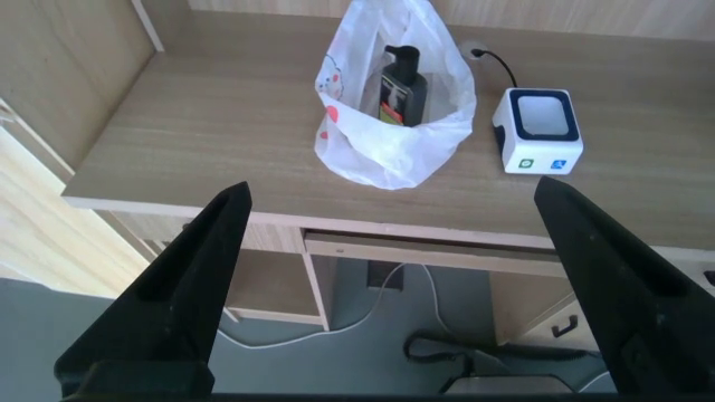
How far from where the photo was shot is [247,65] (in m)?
0.638

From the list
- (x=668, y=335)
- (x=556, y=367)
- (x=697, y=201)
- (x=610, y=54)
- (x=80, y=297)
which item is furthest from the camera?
(x=80, y=297)

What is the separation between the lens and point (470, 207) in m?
0.480

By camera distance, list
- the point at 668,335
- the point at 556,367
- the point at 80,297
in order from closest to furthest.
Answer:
the point at 668,335 < the point at 556,367 < the point at 80,297

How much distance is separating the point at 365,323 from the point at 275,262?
30.9cm

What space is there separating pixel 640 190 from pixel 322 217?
1.407 feet

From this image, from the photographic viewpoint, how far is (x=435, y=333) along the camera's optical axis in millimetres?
1051

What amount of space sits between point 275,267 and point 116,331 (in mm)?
991

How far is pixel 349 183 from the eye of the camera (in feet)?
1.632

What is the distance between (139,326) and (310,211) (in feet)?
1.299

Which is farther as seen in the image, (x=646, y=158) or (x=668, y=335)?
(x=646, y=158)

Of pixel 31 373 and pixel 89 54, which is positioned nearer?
pixel 89 54

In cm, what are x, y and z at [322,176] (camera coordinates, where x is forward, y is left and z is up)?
(50.3, 4.1, 4.2)

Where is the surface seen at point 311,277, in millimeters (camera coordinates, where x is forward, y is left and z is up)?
(721, 80, -132)

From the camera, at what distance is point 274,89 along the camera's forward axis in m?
0.602

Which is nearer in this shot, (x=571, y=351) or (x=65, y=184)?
(x=65, y=184)

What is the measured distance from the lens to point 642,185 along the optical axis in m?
0.502

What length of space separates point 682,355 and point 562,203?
5.2 centimetres

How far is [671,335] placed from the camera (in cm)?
7.2

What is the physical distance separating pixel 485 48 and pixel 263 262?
0.762m

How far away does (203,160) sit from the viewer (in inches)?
20.44

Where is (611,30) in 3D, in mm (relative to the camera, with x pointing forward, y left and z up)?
(684, -480, 331)

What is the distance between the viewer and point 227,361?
101.4cm
